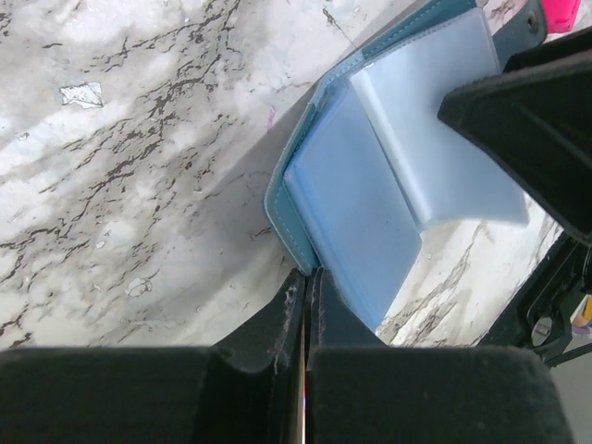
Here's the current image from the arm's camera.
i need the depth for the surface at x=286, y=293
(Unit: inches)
4.5 inches
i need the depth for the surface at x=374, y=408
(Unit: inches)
1.2 inches
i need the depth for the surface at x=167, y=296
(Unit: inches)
6.4 inches
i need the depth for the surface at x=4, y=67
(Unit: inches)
4.8 inches
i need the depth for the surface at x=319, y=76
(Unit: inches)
6.7 inches
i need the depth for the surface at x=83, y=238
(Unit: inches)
5.6 inches
